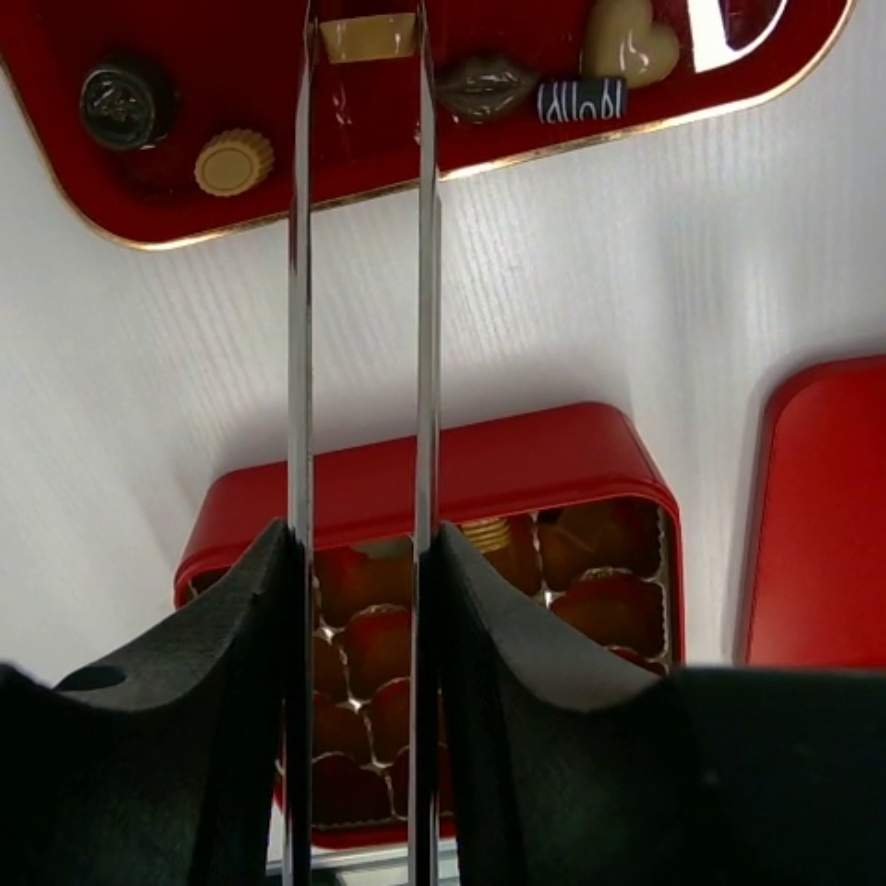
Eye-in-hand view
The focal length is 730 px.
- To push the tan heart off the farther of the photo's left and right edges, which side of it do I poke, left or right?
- Right
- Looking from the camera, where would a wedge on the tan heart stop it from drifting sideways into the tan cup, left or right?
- Left
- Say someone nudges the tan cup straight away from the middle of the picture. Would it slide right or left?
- Left
